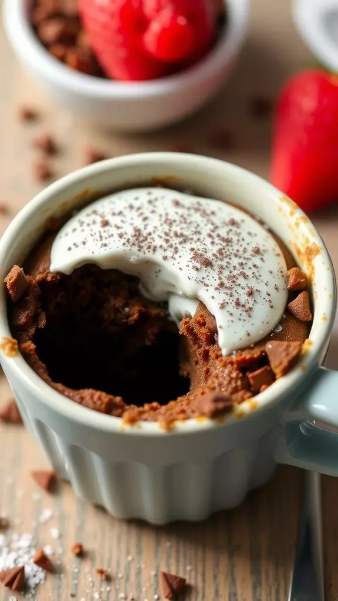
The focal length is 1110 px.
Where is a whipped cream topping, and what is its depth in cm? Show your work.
Pixel: (184, 257)
Edge pixels: (74, 216), (287, 297)
Span in pixels = √((287 − 74)² + (297 − 216)²) = 228 px
Real span ≈ 6.1 cm
Depth = focal length × real span ÷ span in pixels = 1110 × 6.1 ÷ 228 = 29.7 cm
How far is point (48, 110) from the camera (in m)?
0.422
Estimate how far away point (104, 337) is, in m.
0.319
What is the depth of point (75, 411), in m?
0.270
